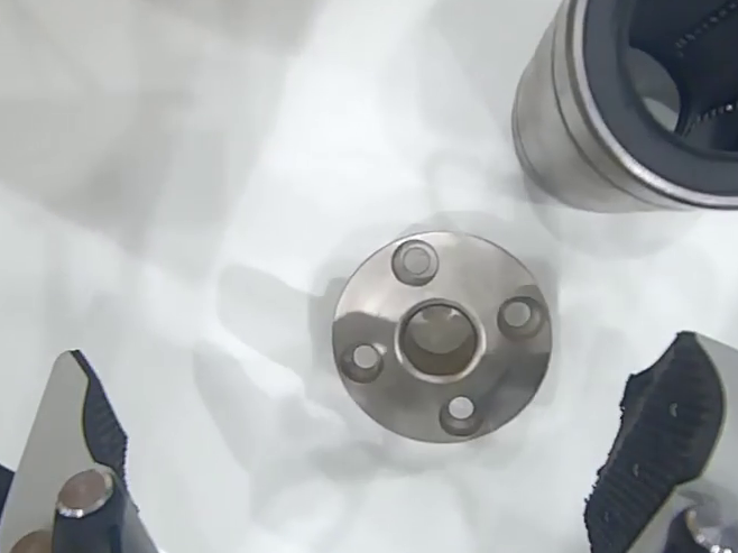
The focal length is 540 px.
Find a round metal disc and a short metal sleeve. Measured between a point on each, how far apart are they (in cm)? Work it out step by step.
Round metal disc: pixel (440, 340), depth ~ 15.4 cm
Short metal sleeve: pixel (715, 37), depth ~ 11.1 cm
Offset in the image plane ~ 8.7 cm
Depth offset = 15.4 - 11.1 = 4.3 cm
Distance = sqrt(offset in the image plane**2 + depth offset**2) = sqrt(8.7**2 + 4.3**2) = 9.7 cm
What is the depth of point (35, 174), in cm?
16.9
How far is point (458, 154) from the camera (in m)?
0.151
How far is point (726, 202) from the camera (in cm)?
8.1
